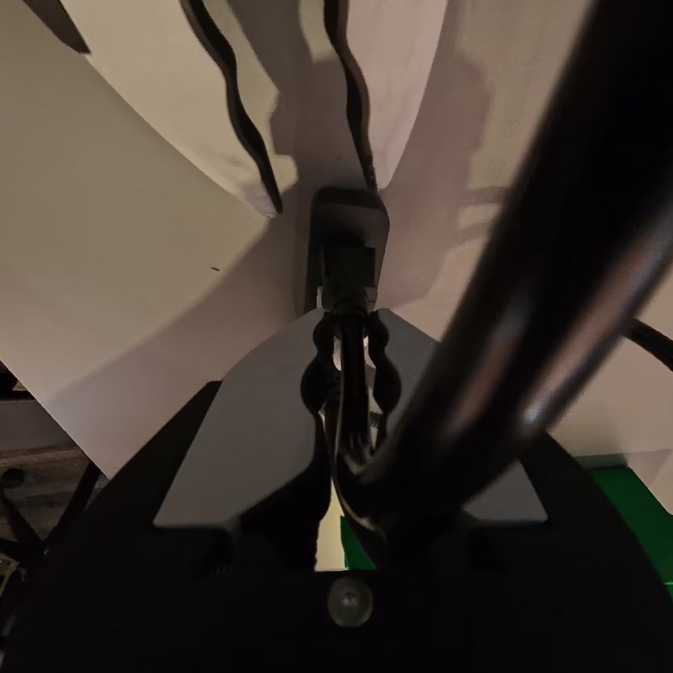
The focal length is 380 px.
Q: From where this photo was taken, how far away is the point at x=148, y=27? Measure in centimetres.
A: Approximately 7.7 centimetres.
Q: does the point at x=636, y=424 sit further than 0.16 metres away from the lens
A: yes
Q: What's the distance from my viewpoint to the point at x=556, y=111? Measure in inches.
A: Looks like 1.3 inches.
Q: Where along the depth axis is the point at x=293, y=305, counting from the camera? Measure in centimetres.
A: Estimated at 23.8 centimetres.
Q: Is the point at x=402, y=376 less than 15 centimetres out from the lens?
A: yes
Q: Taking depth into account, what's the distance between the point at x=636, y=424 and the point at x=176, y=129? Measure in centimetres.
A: Around 39.3 centimetres.
